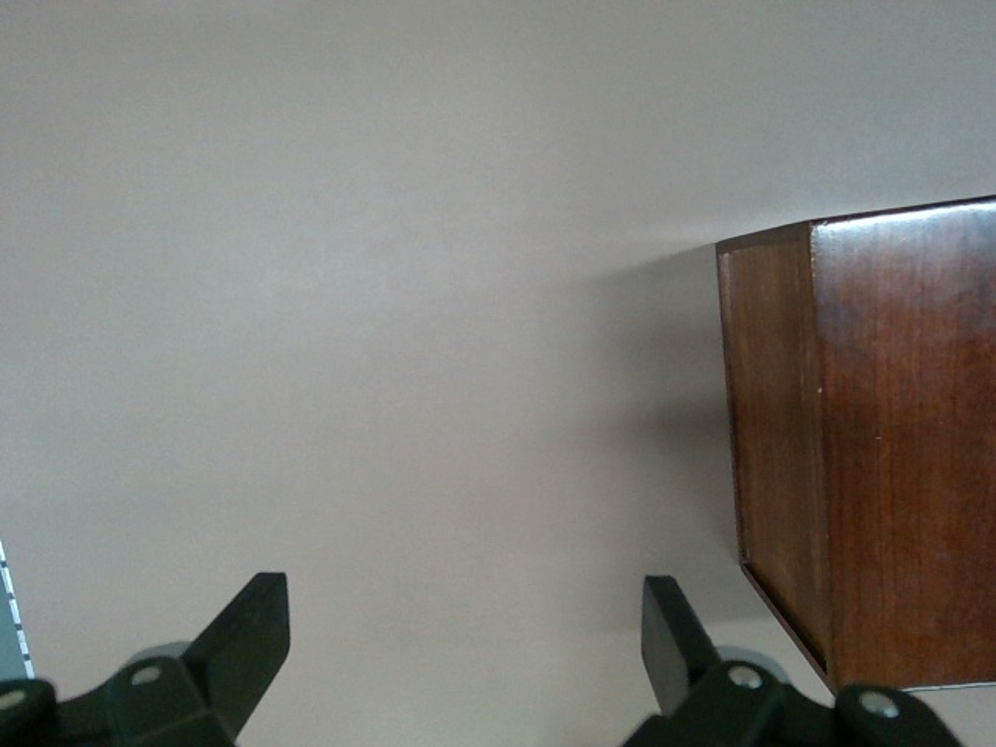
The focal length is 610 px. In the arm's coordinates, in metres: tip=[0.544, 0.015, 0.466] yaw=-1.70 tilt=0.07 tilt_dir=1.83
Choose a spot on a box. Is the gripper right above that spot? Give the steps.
Box: at (872, 467)
Spot straight below the gripper: (521, 388)
Gap right in the image ≈ 0.248 m
Gap up in the image ≈ -0.031 m
Image right, in the arm's axes = (cos(yaw), sin(yaw)) = (cos(-1.70), sin(-1.70)) = (-0.129, -0.992)
Image up, in the arm's axes = (-sin(yaw), cos(yaw)) = (0.992, -0.129)
Move = gap right * image right + gap up * image up = 0.248 * (-0.129, -0.992) + (-0.031) * (0.992, -0.129) = (-0.063, -0.242) m
Goal = tip + move = (0.544, 0.015) + (-0.063, -0.242) = (0.481, -0.227) m
Distance to move = sqrt((-0.063)^2 + (-0.242)^2) = 0.250 m
Lined up (within 0.02 m)? 0.250 >= 0.02, so no
